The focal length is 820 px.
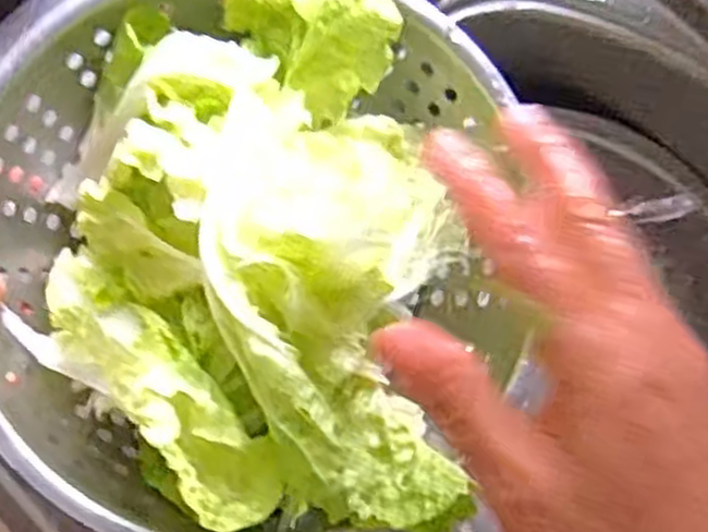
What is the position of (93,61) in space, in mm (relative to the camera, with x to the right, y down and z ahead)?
(-130, -101, 392)

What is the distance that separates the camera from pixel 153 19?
1.259ft

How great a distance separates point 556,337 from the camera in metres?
0.225

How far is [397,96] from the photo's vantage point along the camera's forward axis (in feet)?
1.408

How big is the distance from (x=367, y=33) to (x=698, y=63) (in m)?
0.250

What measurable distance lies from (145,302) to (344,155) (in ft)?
0.380

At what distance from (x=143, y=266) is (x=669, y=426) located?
9.26 inches

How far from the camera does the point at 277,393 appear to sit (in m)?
0.312

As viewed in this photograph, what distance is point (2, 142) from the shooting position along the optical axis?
14.44 inches

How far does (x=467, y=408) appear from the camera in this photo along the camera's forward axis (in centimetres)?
23.8

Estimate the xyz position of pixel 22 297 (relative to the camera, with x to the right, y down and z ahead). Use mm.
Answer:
(-166, 16, 394)

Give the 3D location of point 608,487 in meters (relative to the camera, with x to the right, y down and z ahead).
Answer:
(0.062, 0.055, 0.215)

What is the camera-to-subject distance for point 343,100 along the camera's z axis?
1.290ft

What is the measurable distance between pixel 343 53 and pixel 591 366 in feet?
0.661

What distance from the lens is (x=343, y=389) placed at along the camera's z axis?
0.378m

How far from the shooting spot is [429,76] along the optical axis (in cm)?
41.2
